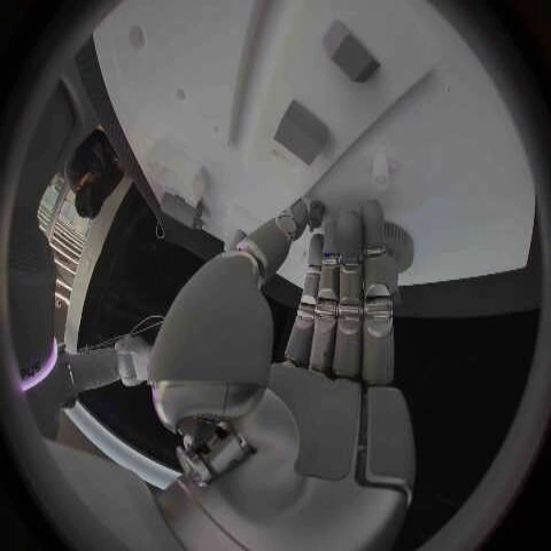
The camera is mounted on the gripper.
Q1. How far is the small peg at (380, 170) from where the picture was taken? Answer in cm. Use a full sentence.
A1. From the viewpoint of this photo, the small peg at (380, 170) is 6.7 centimeters away.

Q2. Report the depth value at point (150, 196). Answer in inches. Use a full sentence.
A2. Point (150, 196) is at a depth of 11.0 inches.

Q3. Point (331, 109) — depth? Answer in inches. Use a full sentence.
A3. Point (331, 109) has a depth from the camera of 2.2 inches.

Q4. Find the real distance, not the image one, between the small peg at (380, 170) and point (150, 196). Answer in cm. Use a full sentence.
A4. Point (150, 196) lies at a distance from the small peg at (380, 170) of about 42.6 centimeters.

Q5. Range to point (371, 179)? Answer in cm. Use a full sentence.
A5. Point (371, 179) appears at a camera distance of 8.4 centimeters.

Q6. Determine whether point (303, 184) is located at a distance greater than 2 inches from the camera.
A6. Yes.

